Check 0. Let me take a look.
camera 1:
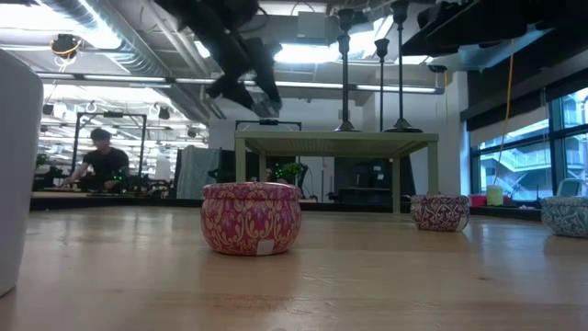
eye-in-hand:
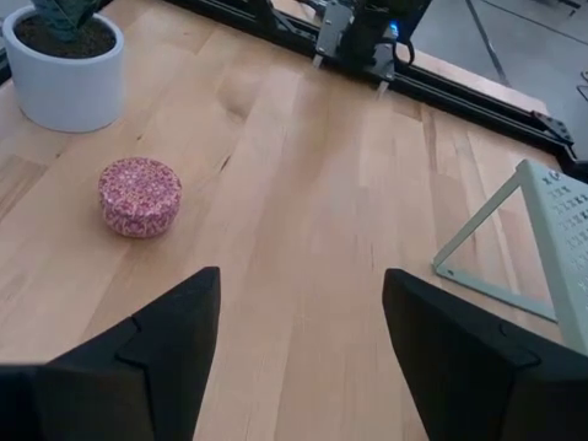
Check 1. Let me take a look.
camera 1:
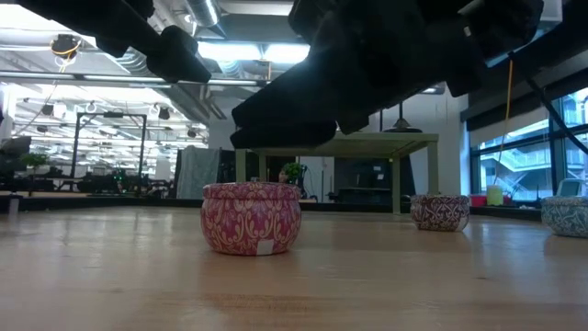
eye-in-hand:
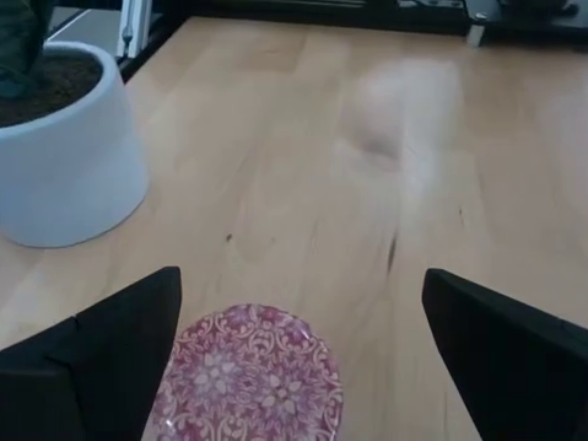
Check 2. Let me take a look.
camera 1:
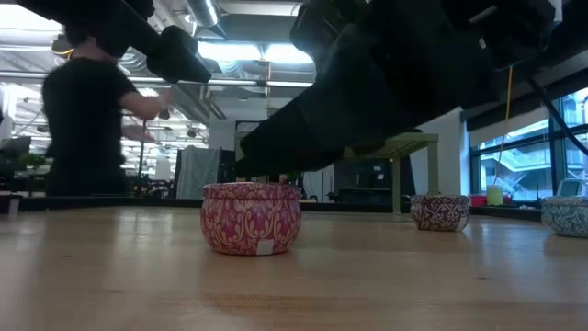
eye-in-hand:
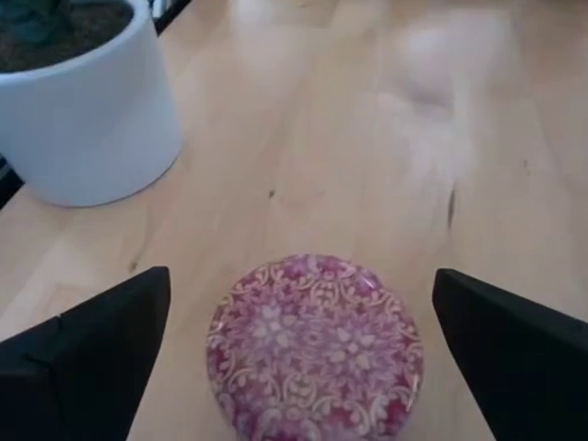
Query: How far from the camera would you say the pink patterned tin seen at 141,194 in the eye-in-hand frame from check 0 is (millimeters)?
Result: 294 millimeters
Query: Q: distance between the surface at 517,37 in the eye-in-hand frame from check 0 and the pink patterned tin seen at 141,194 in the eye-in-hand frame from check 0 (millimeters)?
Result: 4548 millimeters
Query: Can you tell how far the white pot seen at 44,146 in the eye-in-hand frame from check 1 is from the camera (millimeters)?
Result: 172 millimeters
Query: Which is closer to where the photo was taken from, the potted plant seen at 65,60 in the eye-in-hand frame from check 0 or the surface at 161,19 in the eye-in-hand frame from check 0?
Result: the potted plant seen at 65,60 in the eye-in-hand frame from check 0
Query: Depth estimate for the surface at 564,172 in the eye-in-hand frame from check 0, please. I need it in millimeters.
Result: 630 millimeters
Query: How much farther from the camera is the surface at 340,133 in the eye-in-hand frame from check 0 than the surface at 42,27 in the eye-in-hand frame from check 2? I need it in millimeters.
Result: 334 millimeters
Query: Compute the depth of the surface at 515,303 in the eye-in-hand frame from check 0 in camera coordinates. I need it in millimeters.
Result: 414 millimeters
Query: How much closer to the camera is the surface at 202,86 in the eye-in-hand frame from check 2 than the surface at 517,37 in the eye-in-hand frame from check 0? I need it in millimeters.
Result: 3599 millimeters
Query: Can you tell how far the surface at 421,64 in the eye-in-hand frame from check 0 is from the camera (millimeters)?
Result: 687 millimeters
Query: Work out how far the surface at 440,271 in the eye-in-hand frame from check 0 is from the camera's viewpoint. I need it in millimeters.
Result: 405 millimeters
